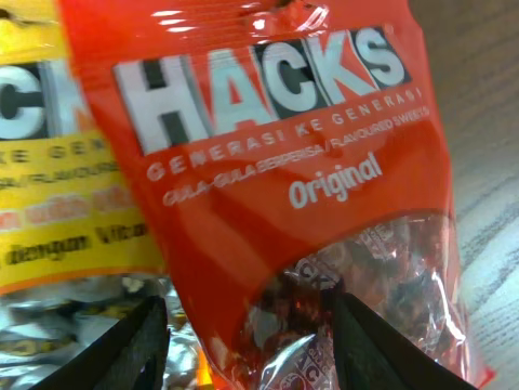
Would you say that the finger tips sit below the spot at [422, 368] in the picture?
no
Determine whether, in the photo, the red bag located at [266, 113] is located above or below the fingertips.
above
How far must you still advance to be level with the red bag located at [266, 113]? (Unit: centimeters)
1.8 cm
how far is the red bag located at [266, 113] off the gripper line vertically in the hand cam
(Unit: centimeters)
up 5.2 cm
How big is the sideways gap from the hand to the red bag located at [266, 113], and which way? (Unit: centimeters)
right 0.5 cm
